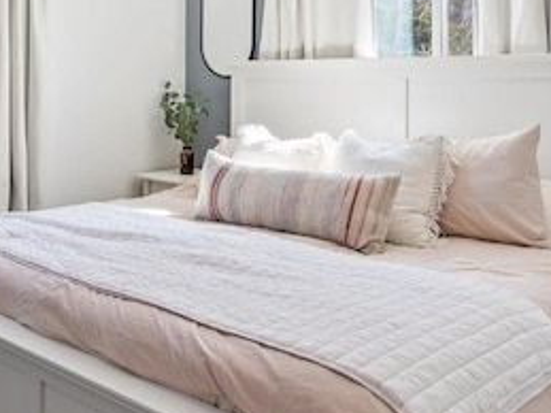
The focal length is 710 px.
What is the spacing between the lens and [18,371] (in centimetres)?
200

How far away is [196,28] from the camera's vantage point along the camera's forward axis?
4.48 m

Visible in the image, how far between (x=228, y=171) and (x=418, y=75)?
3.76 feet

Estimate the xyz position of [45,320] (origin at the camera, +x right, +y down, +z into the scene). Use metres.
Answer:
(-0.65, 0.32, 1.99)

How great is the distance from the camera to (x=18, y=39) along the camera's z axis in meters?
3.38

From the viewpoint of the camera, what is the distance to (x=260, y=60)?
13.4 ft

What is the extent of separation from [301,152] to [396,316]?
160 centimetres

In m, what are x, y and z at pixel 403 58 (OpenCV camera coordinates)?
(0.61, -0.74, 3.59)

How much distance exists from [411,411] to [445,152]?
164 centimetres

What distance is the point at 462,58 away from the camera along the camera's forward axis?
3.39 metres

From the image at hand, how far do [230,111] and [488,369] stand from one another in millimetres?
2795

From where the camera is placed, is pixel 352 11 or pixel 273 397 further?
pixel 352 11

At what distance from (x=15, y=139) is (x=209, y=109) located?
1.39 meters

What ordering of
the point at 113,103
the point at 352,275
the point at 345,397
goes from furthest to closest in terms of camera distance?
the point at 113,103 → the point at 352,275 → the point at 345,397

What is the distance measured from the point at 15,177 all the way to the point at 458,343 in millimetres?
2493

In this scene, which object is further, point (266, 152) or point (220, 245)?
point (266, 152)

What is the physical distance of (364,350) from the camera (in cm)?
161

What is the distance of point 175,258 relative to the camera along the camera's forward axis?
2.27 m

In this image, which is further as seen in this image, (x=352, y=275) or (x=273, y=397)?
(x=352, y=275)

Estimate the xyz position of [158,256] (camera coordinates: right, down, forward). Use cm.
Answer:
(-38, 16, 229)

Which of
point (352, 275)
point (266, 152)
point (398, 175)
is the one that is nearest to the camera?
point (352, 275)

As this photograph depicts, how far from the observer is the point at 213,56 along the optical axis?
4.41 m

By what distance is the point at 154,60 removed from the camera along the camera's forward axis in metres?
4.34
